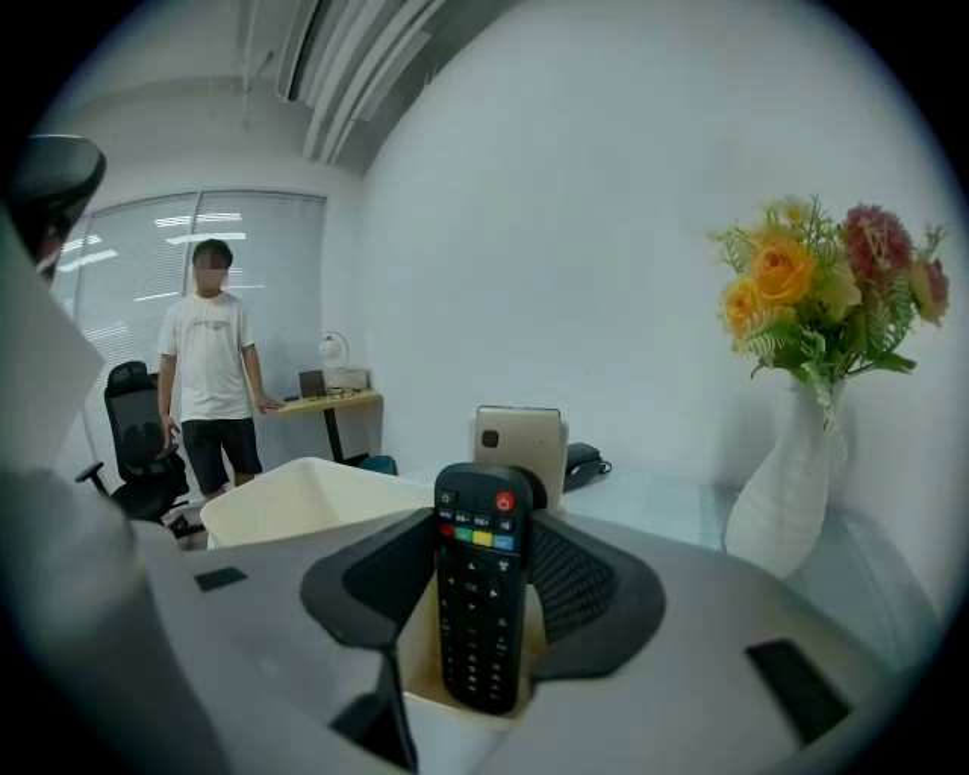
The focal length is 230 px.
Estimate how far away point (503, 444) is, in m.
0.111
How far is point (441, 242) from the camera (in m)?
0.729
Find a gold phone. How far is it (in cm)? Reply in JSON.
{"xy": [520, 438], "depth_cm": 10.9}
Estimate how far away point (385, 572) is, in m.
0.065
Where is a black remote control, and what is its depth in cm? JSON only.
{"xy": [482, 607], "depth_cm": 9.4}
